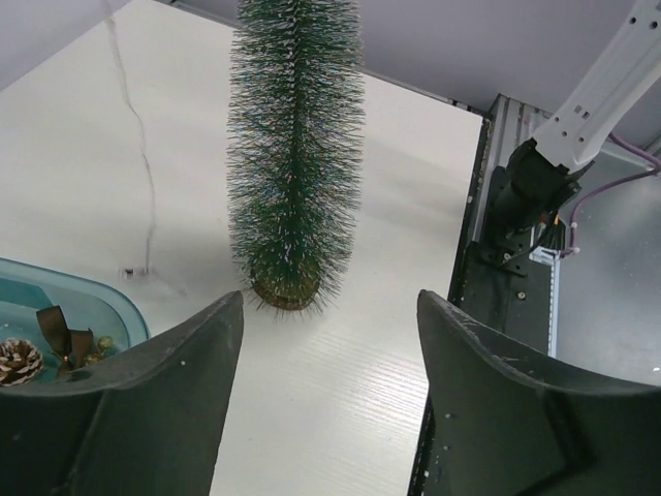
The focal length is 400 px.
1. If the image is read out row by row starting from the top, is the pinecone seen at (x=22, y=361) reached before the tree seen at (x=296, y=116)?
no
2. If the tree seen at (x=296, y=116) were moved slightly rightward in the frame, would it get farther from the pinecone seen at (x=22, y=361) in the image?
yes
3. If you push the pinecone seen at (x=22, y=361) sideways from its right side, as seen from the camera, does it move toward the gripper or away from the gripper?
away from the gripper
